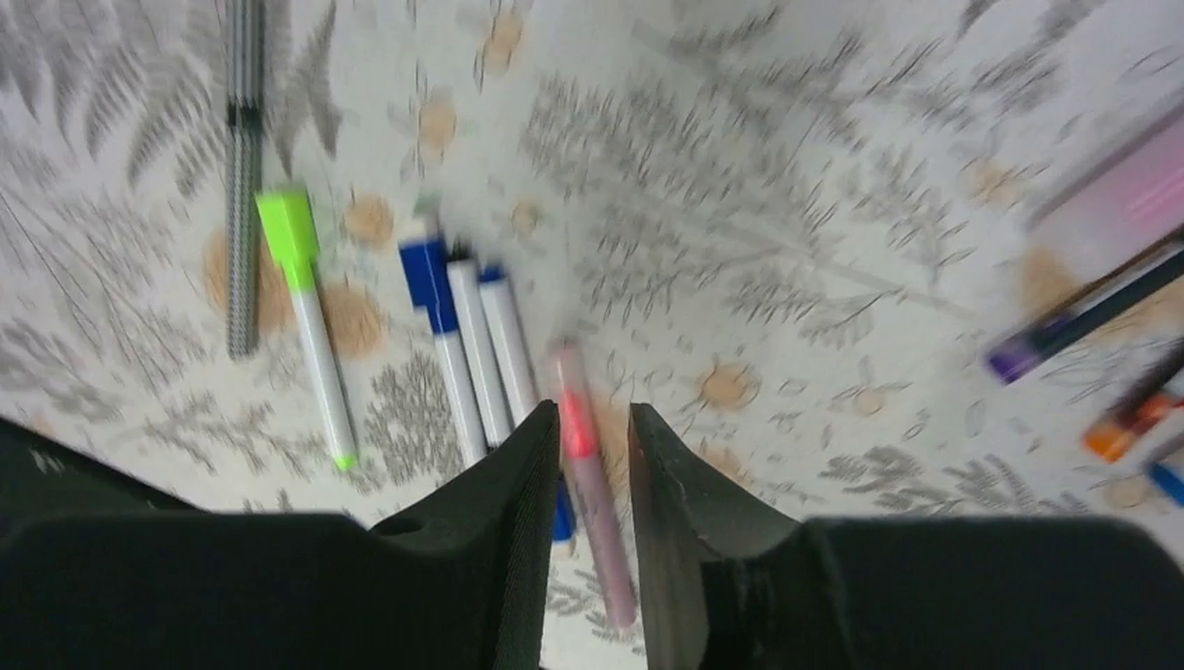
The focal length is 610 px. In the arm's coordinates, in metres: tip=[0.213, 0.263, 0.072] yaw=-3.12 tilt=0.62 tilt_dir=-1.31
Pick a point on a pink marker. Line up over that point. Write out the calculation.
Pink marker: pixel (577, 425)
Spot straight below the gripper: (628, 344)
Gap right in the picture ~ -0.018 m
Gap up in the picture ~ -0.029 m
Picture right, in the arm's axes = (cos(yaw), sin(yaw)) = (cos(-3.12), sin(-3.12)) = (-1.000, -0.022)
Picture up, in the arm's axes = (-sin(yaw), cos(yaw)) = (0.022, -1.000)
Move = gap right * picture right + gap up * picture up = -0.018 * (-1.000, -0.022) + (-0.029) * (0.022, -1.000) = (0.017, 0.029) m
New position = tip + move = (0.213, 0.263) + (0.017, 0.029) = (0.230, 0.292) m
Length of the move = sqrt(0.017**2 + 0.029**2) = 0.034 m
Lined up already (within 0.02 m)? 0.034 >= 0.02, so no
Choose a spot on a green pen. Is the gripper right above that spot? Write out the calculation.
Green pen: pixel (285, 212)
Spot straight below the gripper: (628, 344)
Gap right in the picture ~ -0.117 m
Gap up in the picture ~ 0.047 m
Picture right, in the arm's axes = (cos(yaw), sin(yaw)) = (cos(-3.12), sin(-3.12)) = (-1.000, -0.022)
Picture up, in the arm's axes = (-sin(yaw), cos(yaw)) = (0.022, -1.000)
Move = gap right * picture right + gap up * picture up = -0.117 * (-1.000, -0.022) + 0.047 * (0.022, -1.000) = (0.118, -0.044) m
New position = tip + move = (0.213, 0.263) + (0.118, -0.044) = (0.331, 0.219) m
Length of the move = sqrt(0.118**2 + (-0.044)**2) = 0.126 m
Lined up (within 0.02 m)? 0.126 >= 0.02, so no
